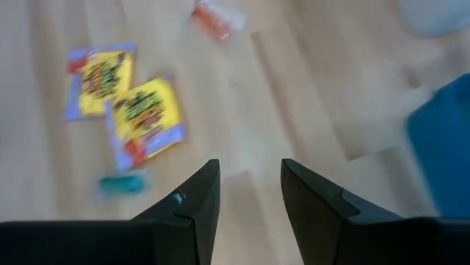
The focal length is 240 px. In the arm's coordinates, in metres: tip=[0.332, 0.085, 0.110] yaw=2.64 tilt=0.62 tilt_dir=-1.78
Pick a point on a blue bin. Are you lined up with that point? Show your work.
Blue bin: at (438, 125)
Where the gripper would land if lowered straight down: (271, 179)
Gap right in the picture ≈ 0.120 m
Gap up in the picture ≈ 0.035 m
Picture right, in the arm's axes = (cos(yaw), sin(yaw)) = (cos(2.64), sin(2.64)) = (-0.877, 0.481)
Picture up, in the arm's axes = (-sin(yaw), cos(yaw)) = (-0.481, -0.877)
Move = gap right × picture right + gap up × picture up = 0.120 × (-0.877, 0.481) + 0.035 × (-0.481, -0.877) = (-0.122, 0.027) m
Goal = tip + move = (0.332, 0.085) + (-0.122, 0.027) = (0.210, 0.112) m
Length of the move = √((-0.122)² + 0.027²) = 0.125 m
Lined up (within 0.02 m)? 0.125 ≥ 0.02, so no
